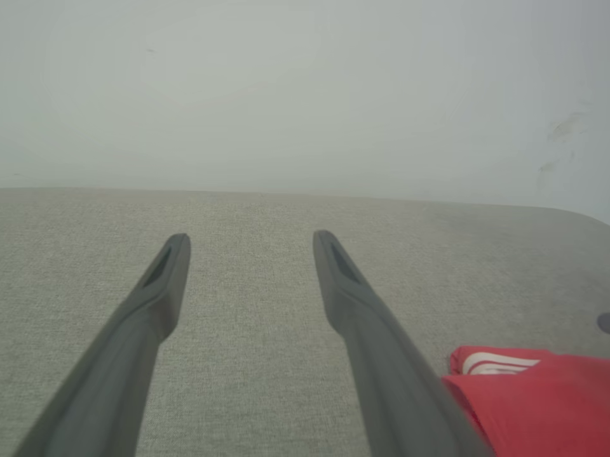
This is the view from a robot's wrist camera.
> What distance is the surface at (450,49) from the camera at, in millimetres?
563 millimetres or so.
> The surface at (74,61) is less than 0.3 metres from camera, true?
No.
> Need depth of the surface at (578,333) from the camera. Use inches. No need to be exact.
It's about 12 inches away.
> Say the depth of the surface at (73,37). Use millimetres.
About 421 millimetres from the camera.
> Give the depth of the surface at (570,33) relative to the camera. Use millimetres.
Somewhere near 595 millimetres.
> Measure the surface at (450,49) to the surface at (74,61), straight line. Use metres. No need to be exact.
That's roughly 0.64 metres.
